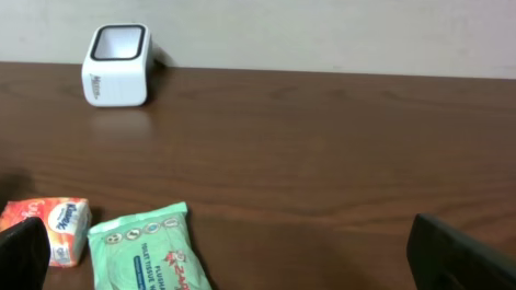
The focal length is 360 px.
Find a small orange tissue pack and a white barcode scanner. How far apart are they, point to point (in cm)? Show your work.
Small orange tissue pack: at (64, 213), depth ≈ 28.6 cm
White barcode scanner: at (116, 66), depth ≈ 47.7 cm
Gap in the image plane ≈ 14.9 cm
Depth gap = 47.7 - 28.6 = 19.1 cm
Total distance = sqrt(gap in the image plane^2 + depth gap^2) = sqrt(14.9^2 + 19.1^2) = 24.2 cm
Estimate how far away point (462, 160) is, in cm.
39.1
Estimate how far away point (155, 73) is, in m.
0.605
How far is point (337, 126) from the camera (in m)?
0.454
